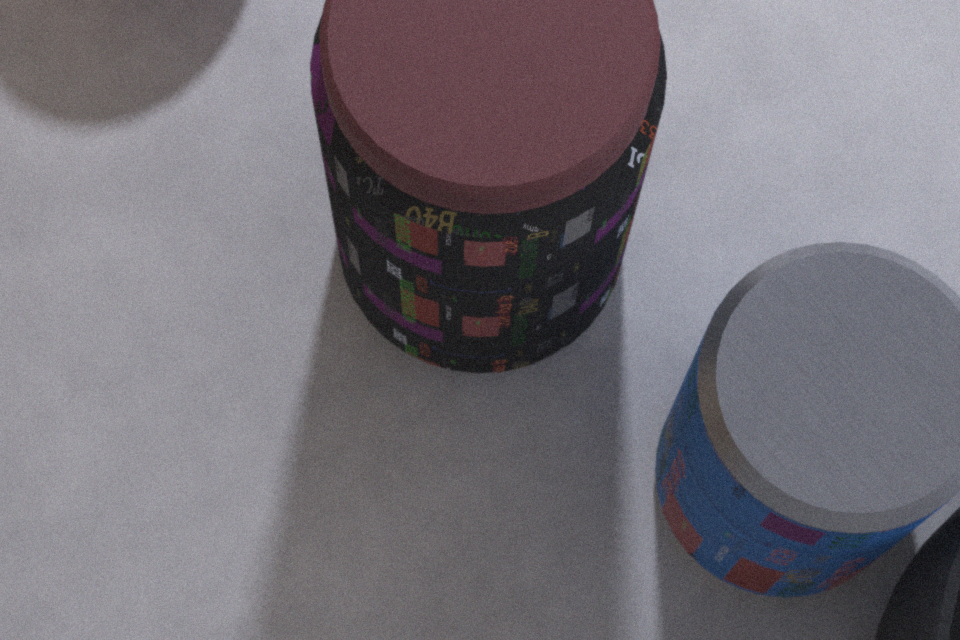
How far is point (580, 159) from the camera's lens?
443 millimetres

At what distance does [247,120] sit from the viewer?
605 millimetres

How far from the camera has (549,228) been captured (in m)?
0.460

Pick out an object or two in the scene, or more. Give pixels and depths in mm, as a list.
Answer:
- jar (485, 165): 443 mm

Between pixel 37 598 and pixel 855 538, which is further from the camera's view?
pixel 37 598

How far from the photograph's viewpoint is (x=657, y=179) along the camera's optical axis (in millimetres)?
601

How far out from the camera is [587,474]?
574mm

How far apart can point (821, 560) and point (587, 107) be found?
139 mm

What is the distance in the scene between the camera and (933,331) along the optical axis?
0.473 meters

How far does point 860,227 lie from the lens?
0.598m

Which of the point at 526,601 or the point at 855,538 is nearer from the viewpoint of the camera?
the point at 855,538

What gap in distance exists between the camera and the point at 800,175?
0.602 m

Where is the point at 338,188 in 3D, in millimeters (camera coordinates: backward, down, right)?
(-488, -33, -36)

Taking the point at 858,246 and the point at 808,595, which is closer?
the point at 858,246

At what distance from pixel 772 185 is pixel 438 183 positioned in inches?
7.42

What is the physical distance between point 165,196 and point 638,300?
0.150 metres

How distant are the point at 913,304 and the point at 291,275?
0.661 ft

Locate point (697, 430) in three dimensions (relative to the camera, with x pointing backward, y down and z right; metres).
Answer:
(-0.481, 0.028, 0.054)
